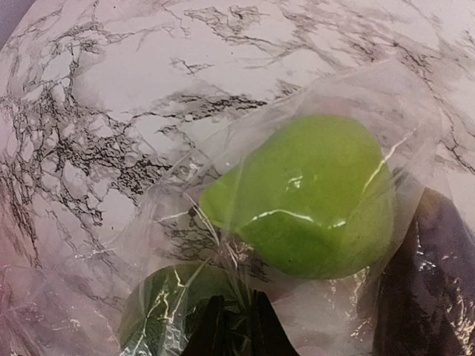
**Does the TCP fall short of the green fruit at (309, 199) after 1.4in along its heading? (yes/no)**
no

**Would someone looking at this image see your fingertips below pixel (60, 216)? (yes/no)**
yes

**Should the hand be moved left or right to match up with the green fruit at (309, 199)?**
right

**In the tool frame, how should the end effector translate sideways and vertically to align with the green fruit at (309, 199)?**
1.1in right, 1.4in up

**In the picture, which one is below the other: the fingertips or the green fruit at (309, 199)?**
the fingertips

